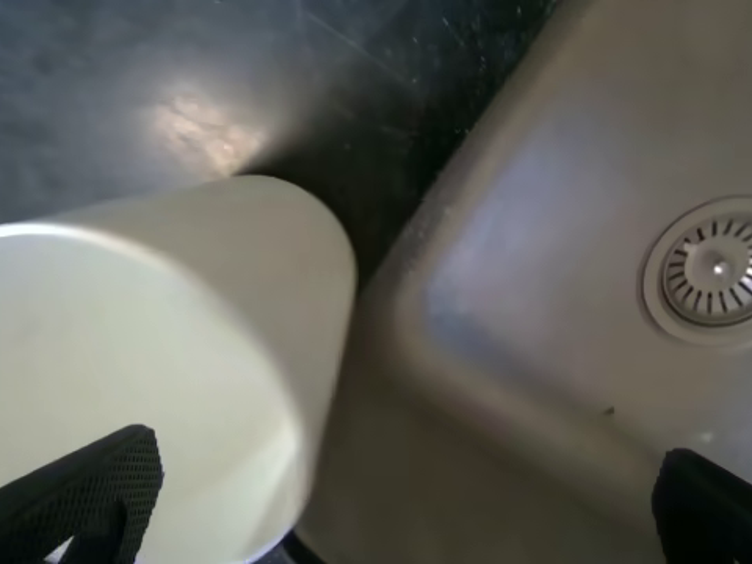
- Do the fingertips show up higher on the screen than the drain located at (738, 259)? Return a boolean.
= false
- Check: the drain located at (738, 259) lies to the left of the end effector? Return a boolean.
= false
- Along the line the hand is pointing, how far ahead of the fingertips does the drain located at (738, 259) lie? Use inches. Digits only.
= 3.0
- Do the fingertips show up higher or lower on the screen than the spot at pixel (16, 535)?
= higher
